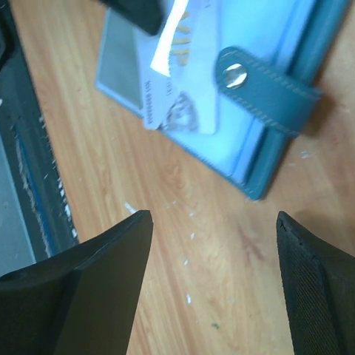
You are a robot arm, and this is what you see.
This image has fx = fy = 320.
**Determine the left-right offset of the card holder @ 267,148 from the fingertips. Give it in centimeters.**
2.7 centimeters to the right

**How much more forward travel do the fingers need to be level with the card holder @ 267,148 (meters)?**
About 0.025 meters

